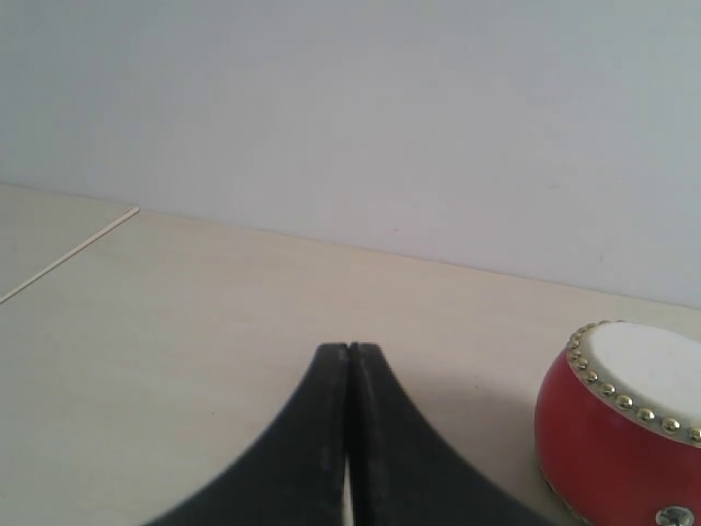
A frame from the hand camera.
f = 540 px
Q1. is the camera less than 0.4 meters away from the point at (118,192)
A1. no

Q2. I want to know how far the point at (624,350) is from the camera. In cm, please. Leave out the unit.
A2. 31

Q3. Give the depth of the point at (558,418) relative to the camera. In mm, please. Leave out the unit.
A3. 309

